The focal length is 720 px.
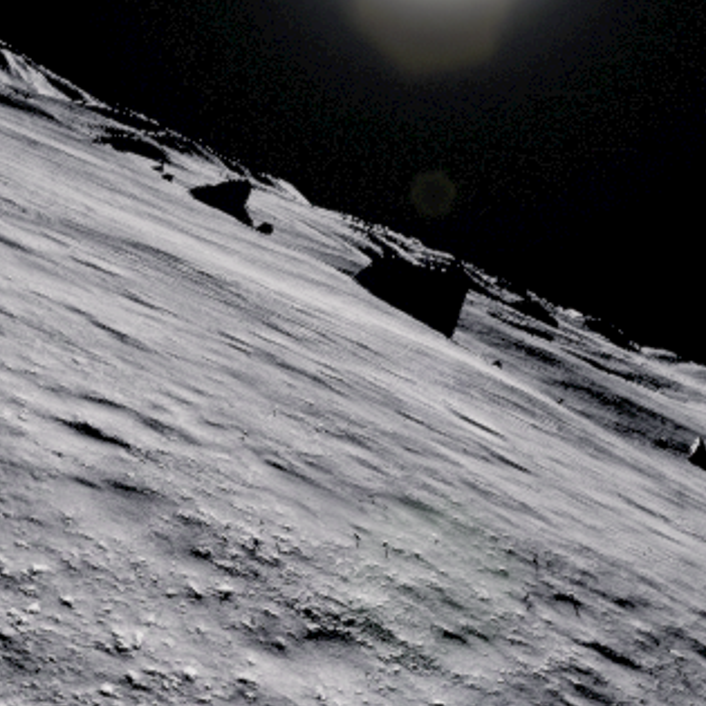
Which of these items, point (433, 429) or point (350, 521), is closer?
point (350, 521)

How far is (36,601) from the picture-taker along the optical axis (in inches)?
187

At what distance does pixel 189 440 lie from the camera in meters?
8.41

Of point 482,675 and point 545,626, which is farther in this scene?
point 545,626

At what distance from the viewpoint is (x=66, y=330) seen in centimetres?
1074

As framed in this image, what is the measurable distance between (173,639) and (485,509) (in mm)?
6580

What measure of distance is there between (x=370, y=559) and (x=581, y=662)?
230 cm

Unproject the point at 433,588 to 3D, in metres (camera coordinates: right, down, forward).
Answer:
(0.85, 2.31, 7.36)

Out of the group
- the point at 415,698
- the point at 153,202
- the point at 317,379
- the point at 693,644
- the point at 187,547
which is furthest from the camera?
the point at 153,202

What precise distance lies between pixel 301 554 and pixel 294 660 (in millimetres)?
1604

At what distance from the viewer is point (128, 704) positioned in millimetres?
4262

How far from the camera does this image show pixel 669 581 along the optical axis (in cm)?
1164

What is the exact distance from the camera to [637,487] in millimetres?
20981

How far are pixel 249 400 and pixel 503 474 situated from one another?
17.7 feet

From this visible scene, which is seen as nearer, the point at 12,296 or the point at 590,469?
the point at 12,296

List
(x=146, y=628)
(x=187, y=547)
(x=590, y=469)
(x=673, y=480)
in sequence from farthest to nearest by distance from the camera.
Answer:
(x=673, y=480) → (x=590, y=469) → (x=187, y=547) → (x=146, y=628)

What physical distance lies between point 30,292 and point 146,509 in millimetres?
6894

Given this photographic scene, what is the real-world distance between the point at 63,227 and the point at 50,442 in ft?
57.0

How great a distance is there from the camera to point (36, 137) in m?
81.1

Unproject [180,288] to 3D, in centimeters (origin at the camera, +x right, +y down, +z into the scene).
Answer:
(-433, -175, 1903)

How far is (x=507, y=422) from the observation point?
69.3 ft

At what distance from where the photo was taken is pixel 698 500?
2534cm

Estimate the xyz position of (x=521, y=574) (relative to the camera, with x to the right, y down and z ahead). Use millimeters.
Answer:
(2075, 2644, 8792)
